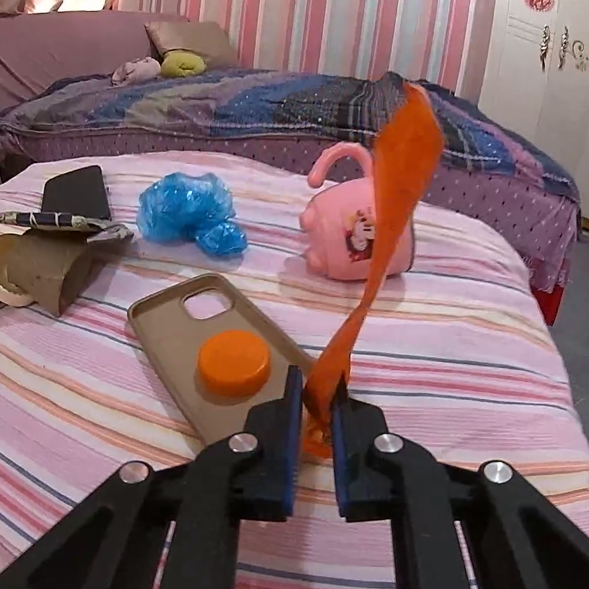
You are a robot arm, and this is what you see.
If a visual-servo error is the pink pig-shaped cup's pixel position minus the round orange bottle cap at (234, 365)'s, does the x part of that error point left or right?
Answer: Right
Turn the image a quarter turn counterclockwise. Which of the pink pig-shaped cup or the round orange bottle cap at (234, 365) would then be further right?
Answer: The round orange bottle cap
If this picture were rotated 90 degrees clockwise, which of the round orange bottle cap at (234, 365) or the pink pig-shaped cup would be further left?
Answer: The round orange bottle cap
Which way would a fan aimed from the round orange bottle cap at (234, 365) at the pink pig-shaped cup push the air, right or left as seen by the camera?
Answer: Right
